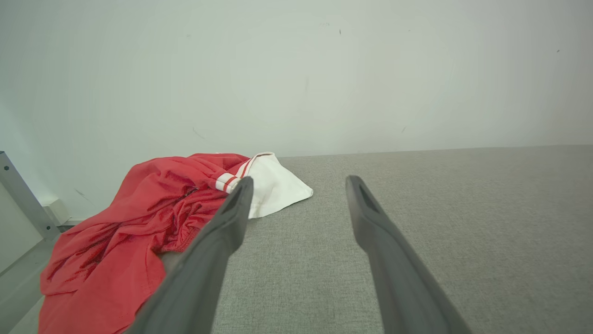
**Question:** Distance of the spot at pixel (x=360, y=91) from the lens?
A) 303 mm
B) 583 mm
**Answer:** B

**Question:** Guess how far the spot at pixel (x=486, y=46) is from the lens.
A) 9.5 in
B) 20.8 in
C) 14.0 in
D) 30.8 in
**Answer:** B

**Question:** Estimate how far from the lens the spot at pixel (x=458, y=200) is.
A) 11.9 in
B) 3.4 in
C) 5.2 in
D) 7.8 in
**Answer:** A

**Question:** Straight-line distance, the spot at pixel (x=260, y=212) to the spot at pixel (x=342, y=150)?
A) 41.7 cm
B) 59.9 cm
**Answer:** A

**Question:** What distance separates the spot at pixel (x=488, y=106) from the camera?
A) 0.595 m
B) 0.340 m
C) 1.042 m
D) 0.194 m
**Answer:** A

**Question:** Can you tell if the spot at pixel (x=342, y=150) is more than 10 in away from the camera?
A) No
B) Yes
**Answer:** B

